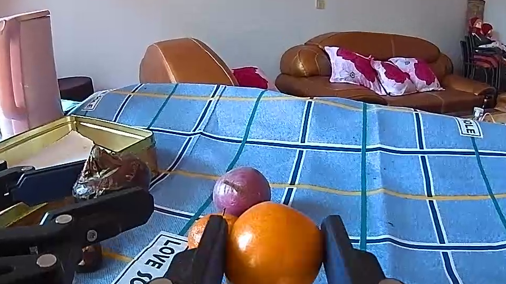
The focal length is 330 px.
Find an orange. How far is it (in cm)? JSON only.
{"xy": [275, 247], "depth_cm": 9.9}
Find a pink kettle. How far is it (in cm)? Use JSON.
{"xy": [23, 45], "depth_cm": 40.1}
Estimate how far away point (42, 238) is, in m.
0.089
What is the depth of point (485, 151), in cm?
35.7
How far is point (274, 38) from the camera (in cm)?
275.8
